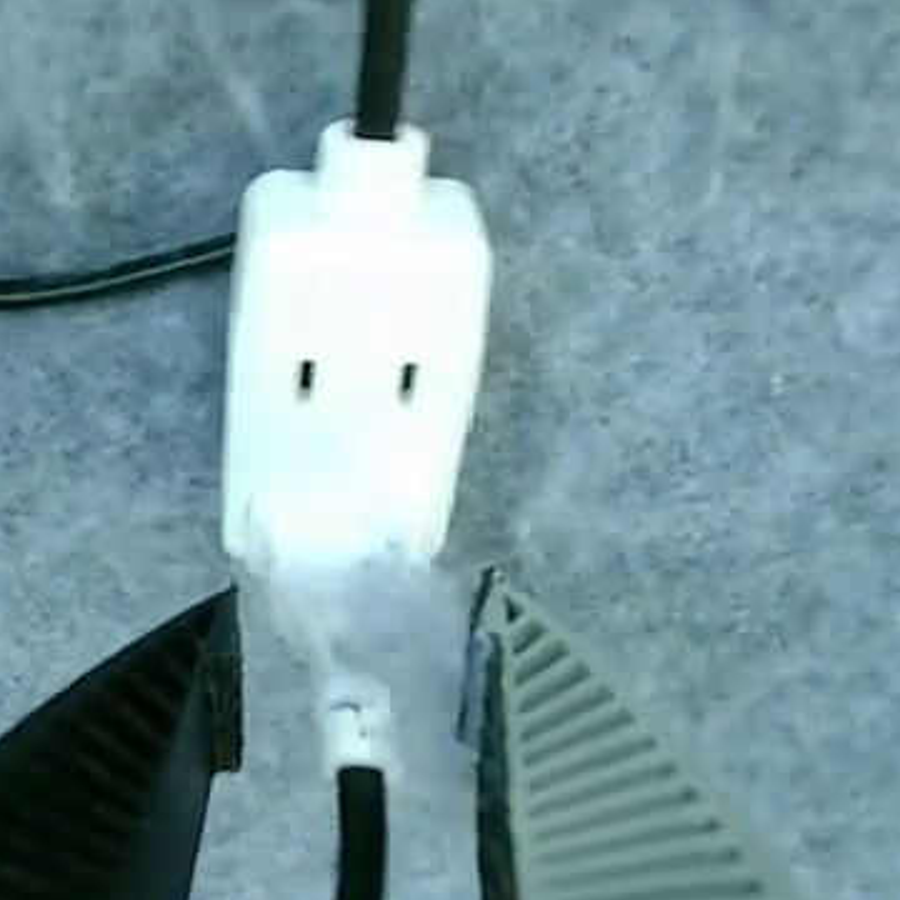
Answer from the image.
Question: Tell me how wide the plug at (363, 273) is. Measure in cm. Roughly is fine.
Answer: approx. 3 centimetres

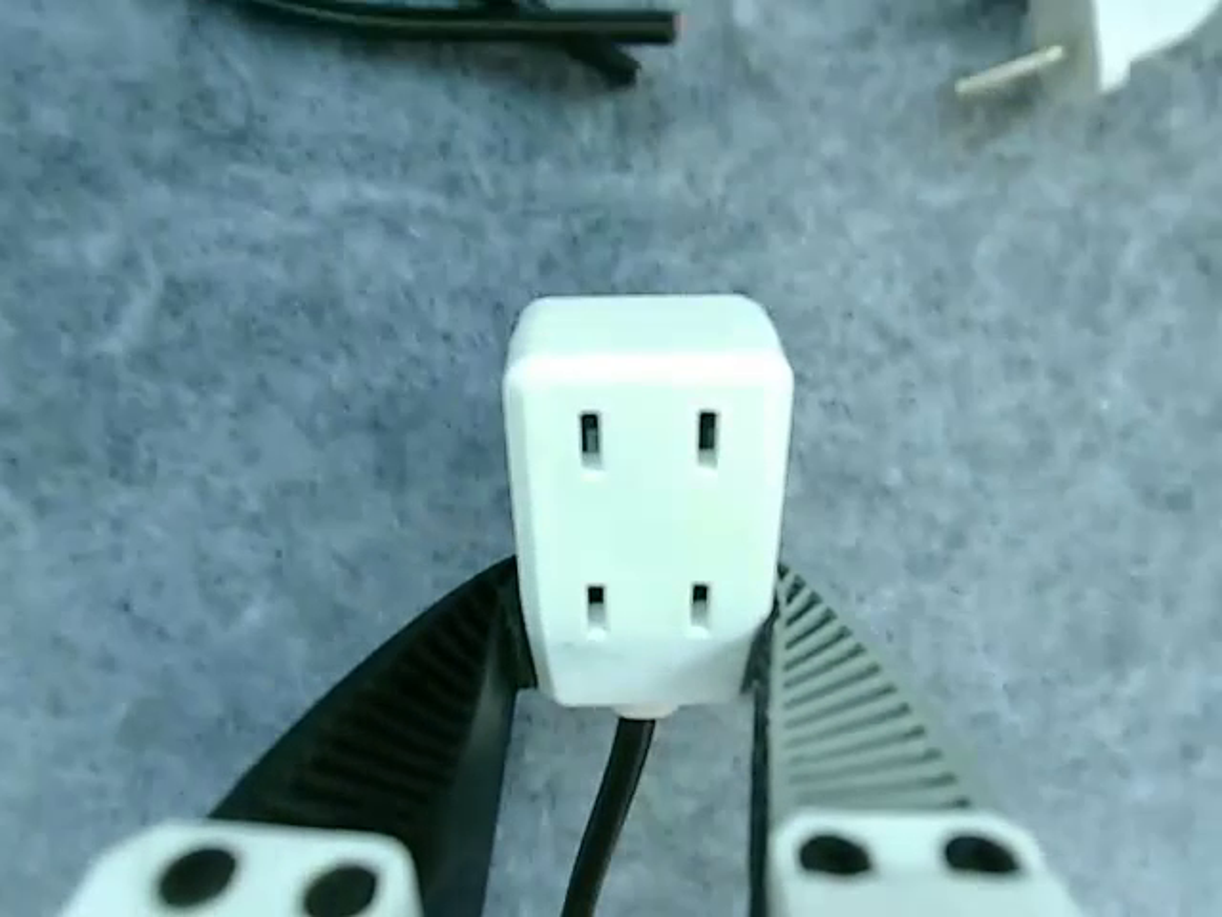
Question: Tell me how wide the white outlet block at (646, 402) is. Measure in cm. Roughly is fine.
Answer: approx. 3 centimetres

